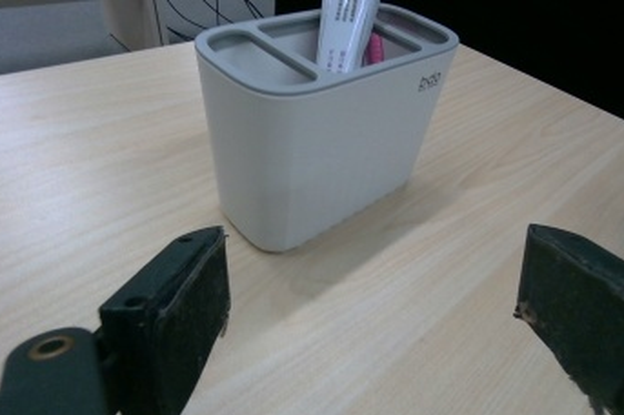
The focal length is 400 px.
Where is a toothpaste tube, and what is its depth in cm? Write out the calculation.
Location: (339, 26)
Opposite edges: (320, 33), (368, 37)
Span in pixels = sqrt((368 - 320)^2 + (37 - 33)^2) = 48 px
Physical span ≈ 2.7 cm
Distance = focal length * physical span / span in pixels = 400 * 2.7 / 48 = 22.5 cm
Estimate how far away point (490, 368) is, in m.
0.213
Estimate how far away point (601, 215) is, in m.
0.325
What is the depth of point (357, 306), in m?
0.229
